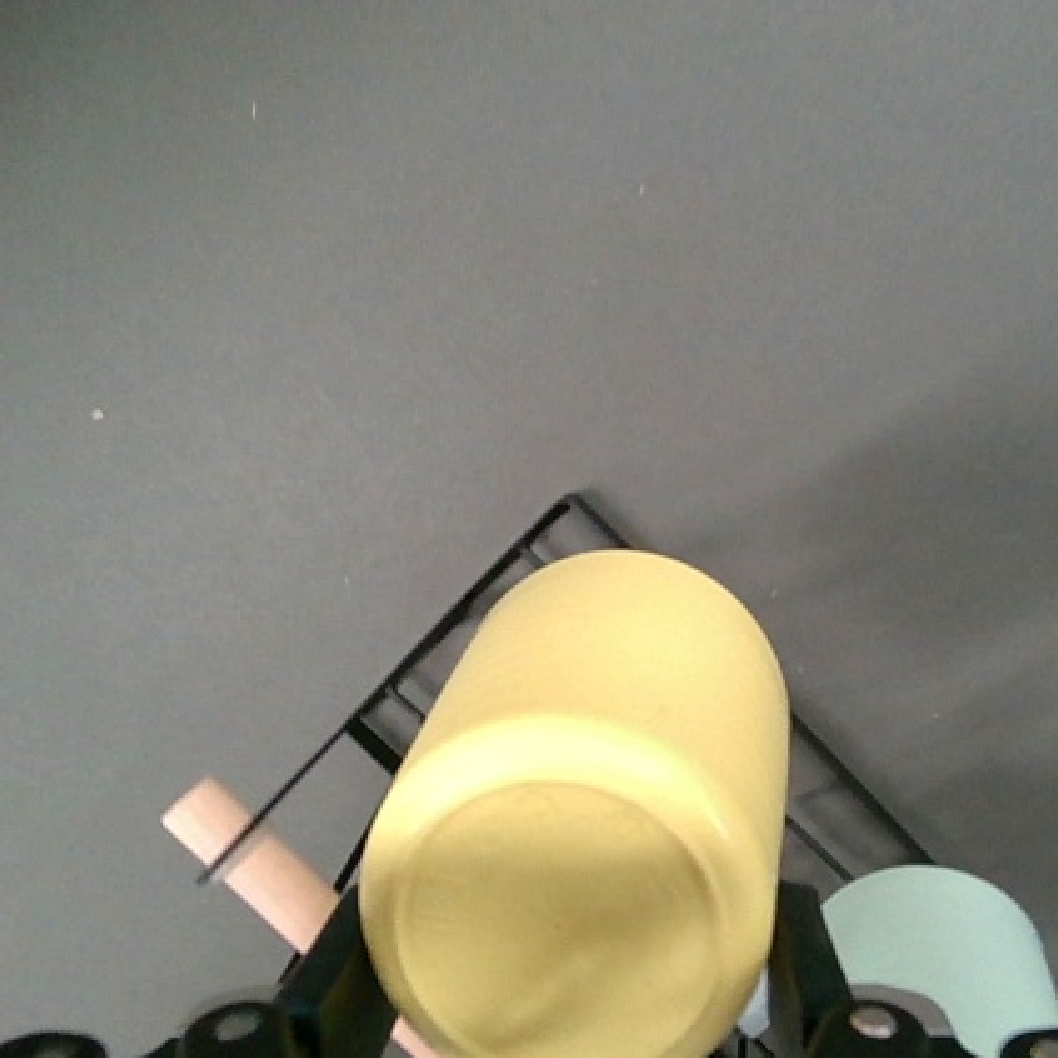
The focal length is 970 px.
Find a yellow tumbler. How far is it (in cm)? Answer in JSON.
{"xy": [571, 869], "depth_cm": 12.3}
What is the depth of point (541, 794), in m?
0.12
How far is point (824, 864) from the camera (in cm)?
38.0
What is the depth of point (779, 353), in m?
0.33
